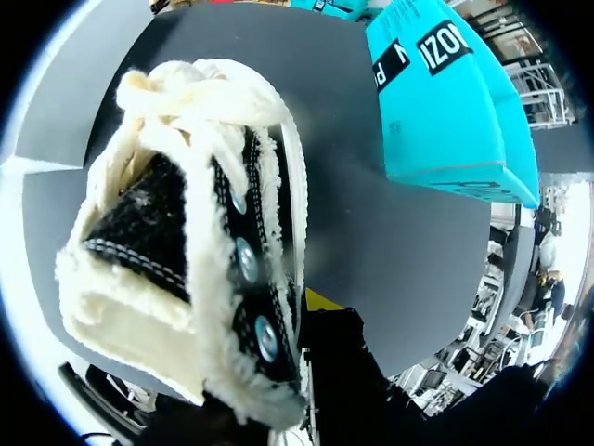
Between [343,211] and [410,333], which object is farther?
[410,333]

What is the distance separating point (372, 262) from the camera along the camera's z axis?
9.11 inches

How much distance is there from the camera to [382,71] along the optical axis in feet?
0.622

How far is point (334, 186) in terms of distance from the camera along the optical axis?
21.1cm

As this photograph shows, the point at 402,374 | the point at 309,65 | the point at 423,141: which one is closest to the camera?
the point at 423,141

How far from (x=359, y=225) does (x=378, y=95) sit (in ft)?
0.603

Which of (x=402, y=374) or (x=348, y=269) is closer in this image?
(x=348, y=269)

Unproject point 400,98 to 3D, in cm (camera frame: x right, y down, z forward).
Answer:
(11.7, -14.3, 17.2)

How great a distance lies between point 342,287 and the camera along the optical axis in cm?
22.4

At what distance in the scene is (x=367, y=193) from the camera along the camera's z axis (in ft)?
0.728

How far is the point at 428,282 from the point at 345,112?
0.291 metres

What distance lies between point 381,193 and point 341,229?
71 mm

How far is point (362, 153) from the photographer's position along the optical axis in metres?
0.217

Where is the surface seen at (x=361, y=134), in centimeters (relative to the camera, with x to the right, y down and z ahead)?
(7.6, -10.7, 21.4)

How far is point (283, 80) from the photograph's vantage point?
7.35 inches

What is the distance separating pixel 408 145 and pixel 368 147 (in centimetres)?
5.5

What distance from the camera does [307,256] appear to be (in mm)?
211

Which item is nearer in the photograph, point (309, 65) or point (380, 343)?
point (309, 65)

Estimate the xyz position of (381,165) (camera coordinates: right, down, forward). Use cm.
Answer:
(10.3, -7.0, 22.4)

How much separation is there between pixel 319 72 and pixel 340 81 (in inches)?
1.15

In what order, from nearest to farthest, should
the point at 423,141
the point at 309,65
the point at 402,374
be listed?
1. the point at 423,141
2. the point at 309,65
3. the point at 402,374

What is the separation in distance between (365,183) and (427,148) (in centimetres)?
8.8

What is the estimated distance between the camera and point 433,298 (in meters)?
0.276
